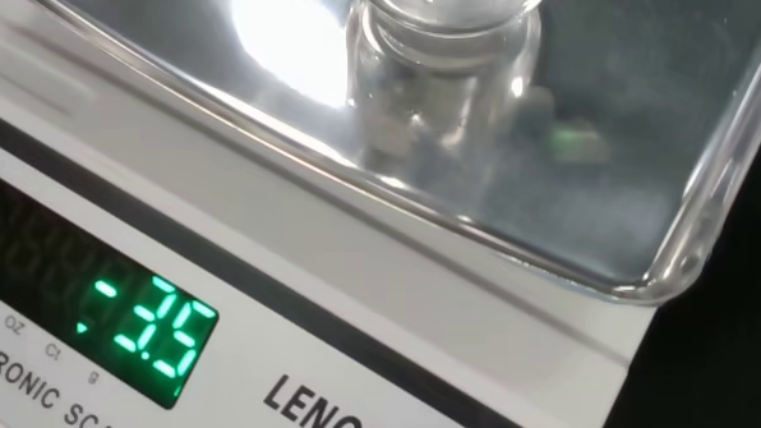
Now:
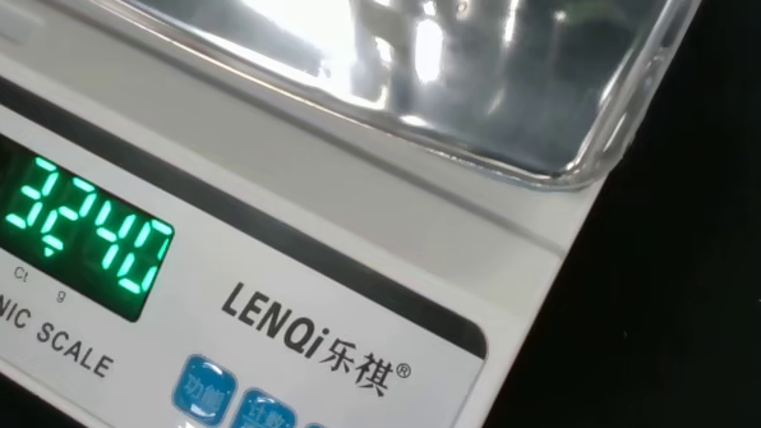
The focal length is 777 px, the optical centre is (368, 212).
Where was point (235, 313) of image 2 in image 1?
[278, 407]
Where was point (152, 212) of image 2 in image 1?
[193, 293]
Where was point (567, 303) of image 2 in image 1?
hidden
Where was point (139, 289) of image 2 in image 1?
[175, 373]
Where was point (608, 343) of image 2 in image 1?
out of view
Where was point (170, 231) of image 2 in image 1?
[213, 314]
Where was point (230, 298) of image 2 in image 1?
[273, 390]
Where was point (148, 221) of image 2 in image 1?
[189, 302]
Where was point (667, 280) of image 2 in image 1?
[716, 381]
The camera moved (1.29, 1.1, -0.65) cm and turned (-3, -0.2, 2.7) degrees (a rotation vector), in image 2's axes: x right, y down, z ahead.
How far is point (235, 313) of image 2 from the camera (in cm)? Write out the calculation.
Same point in image 1: (278, 407)
Lens distortion: small
Without the rotation = (278, 407) rotated by (3, 0.2, -2.7) degrees = (290, 368)
Disparity in x = 290 − 235 = 55 px
Pixels from centre = 290 − 368 = -78 px
Depth = (focal length × move right − pixels from centre × move ahead) ÷ disparity = (777 × 1.29 − (-78) × (-0.65)) ÷ 55 = (1002.33 − 50.7) ÷ 55 = 951.63 ÷ 55 = 17.3 cm
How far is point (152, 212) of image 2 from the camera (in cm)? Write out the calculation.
Same point in image 1: (193, 293)
Lens distortion: small
Without the rotation = (193, 293) rotated by (3, 0.2, -2.7) degrees = (200, 260)
Disparity in x = 200 − 152 = 48 px
Pixels from centre = 200 − 368 = -168 px
Depth = (focal length × move right − pixels from centre × move ahead) ÷ disparity = (777 × 1.29 − (-168) × (-0.65)) ÷ 48 = (1002.33 − 109.2) ÷ 48 = 893.13 ÷ 48 = 18.6 cm
